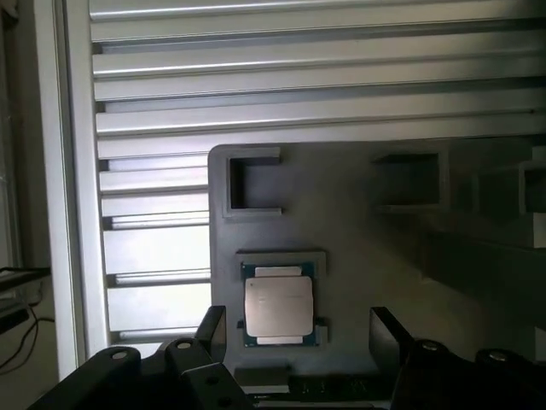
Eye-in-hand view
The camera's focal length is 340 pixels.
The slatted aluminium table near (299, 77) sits 22.5 cm from the camera.
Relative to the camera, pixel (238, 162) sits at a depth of 20.1 cm.
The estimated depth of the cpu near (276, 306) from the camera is 20.5 cm.
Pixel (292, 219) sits 22.0 cm from the camera.
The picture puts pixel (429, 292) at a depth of 22.1 cm.
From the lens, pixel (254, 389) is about 19.8 cm away.
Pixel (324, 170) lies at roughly 22.0 cm from the camera.
